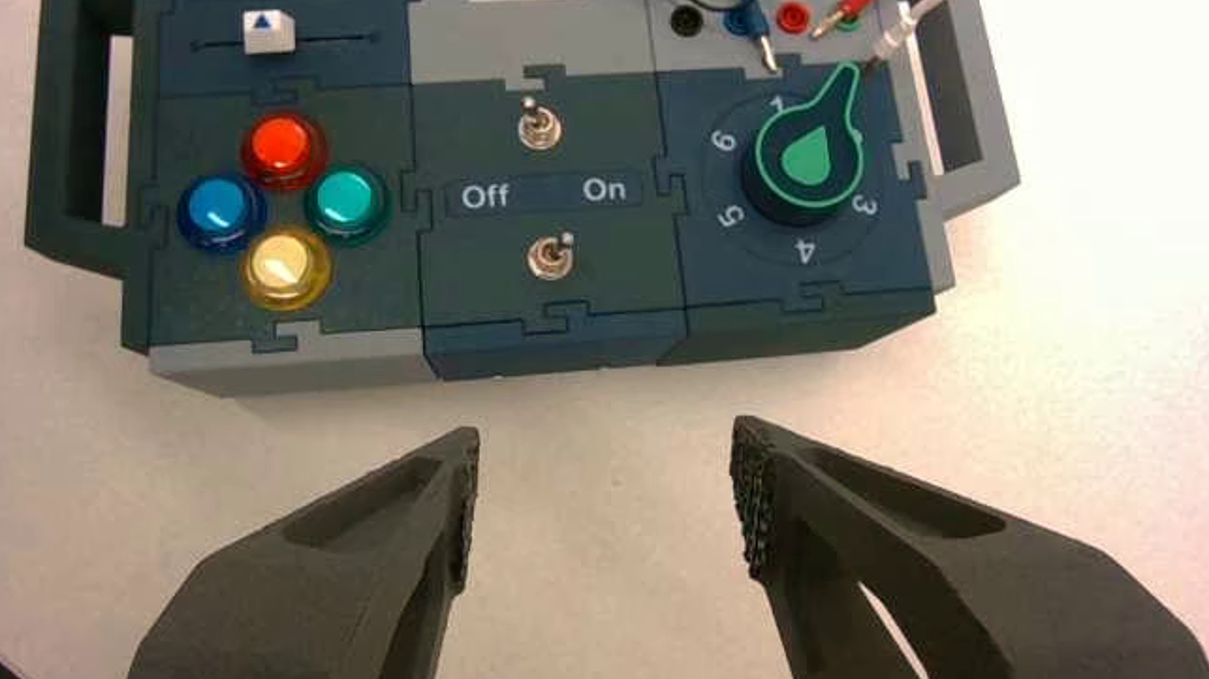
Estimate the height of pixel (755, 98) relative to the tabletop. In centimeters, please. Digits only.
8.5
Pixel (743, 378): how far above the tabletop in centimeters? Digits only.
0.0
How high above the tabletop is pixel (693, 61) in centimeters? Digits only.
8.4
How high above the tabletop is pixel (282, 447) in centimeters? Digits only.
0.0
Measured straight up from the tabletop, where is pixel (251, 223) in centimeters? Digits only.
9.0
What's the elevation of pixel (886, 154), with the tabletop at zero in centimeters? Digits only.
8.5
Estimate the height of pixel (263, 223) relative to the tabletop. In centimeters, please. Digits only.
8.6
